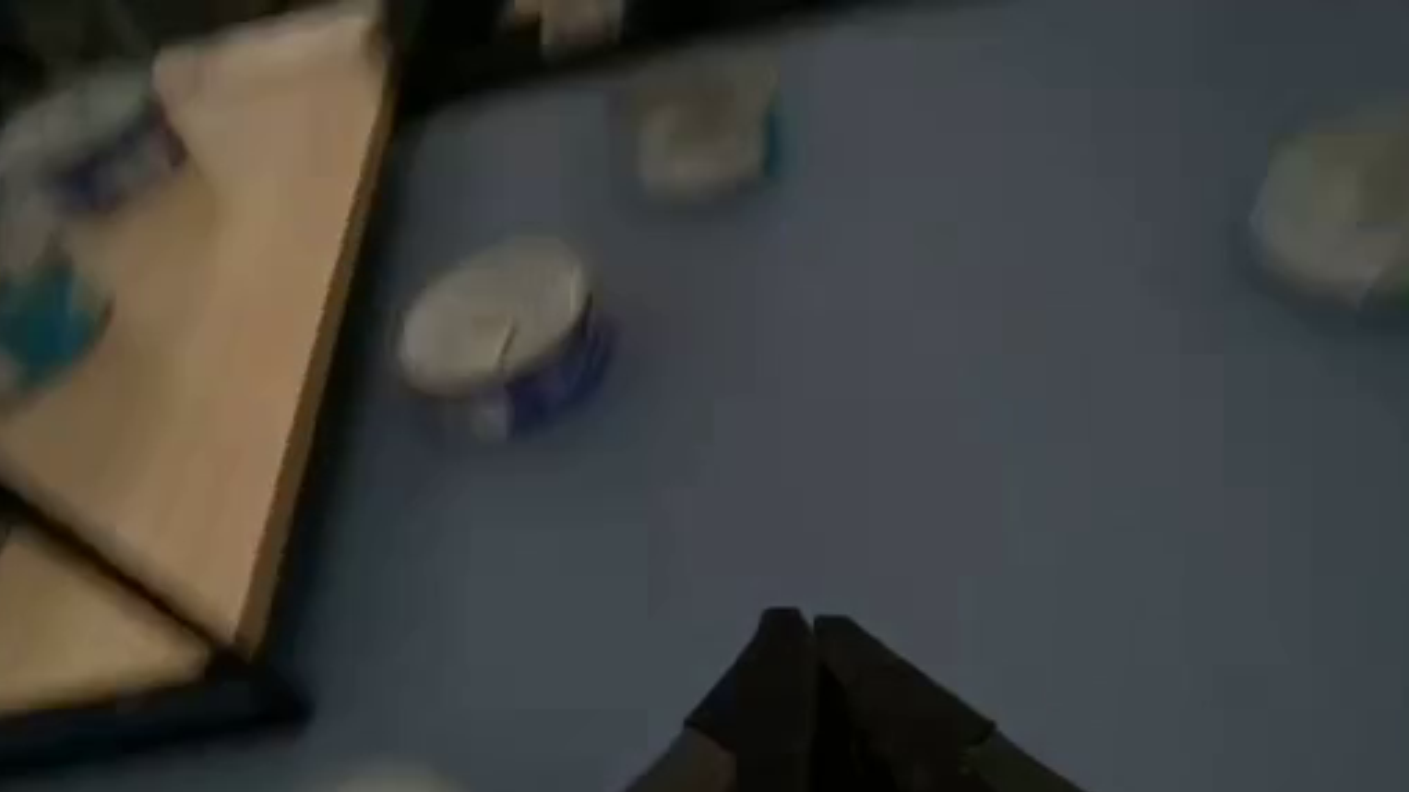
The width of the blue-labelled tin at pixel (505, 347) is 7.4 centimeters.
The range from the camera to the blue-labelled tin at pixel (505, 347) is 34.4 centimeters.
